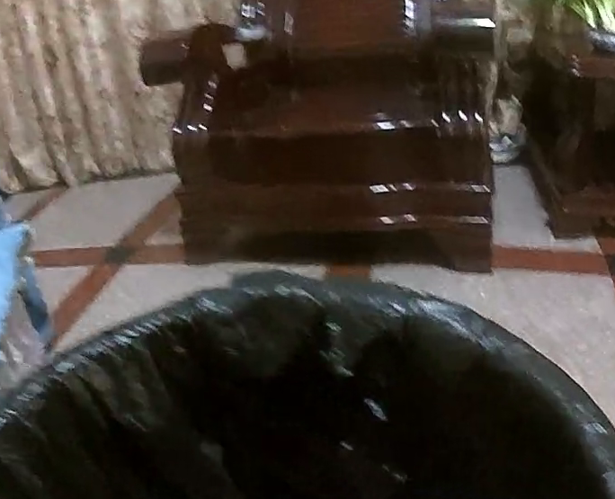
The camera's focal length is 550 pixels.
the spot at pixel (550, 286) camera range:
48 inches
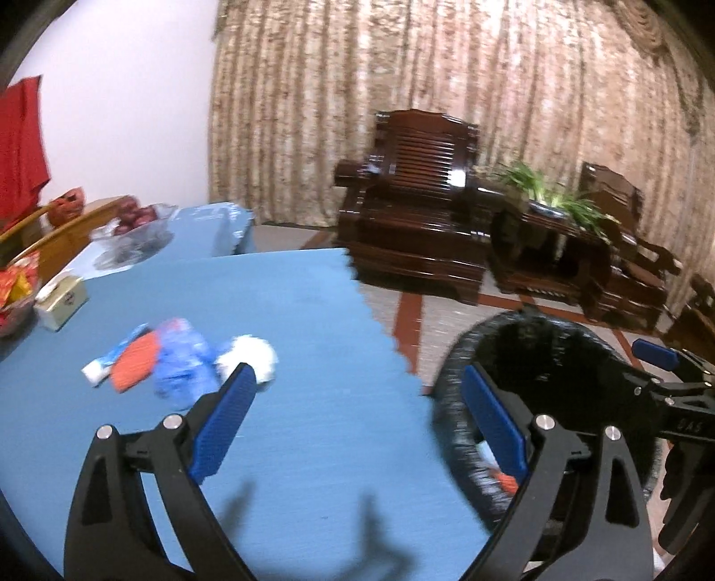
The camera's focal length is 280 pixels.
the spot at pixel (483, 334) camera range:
13 inches
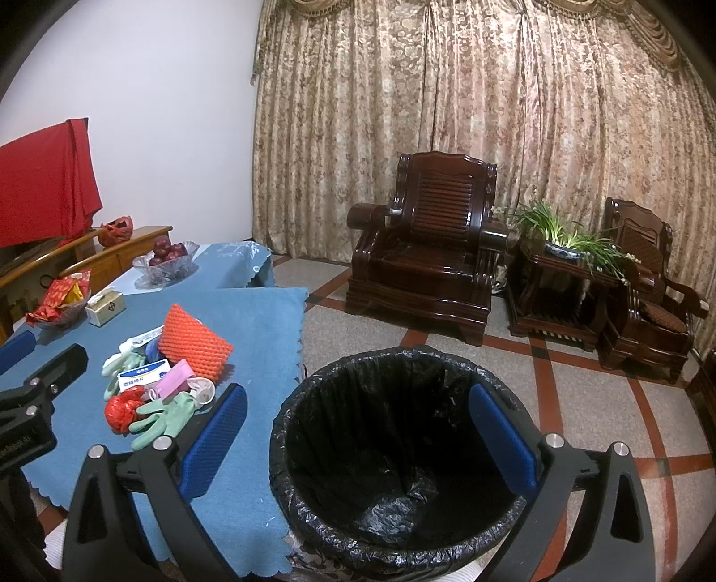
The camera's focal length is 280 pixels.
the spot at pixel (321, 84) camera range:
74 inches
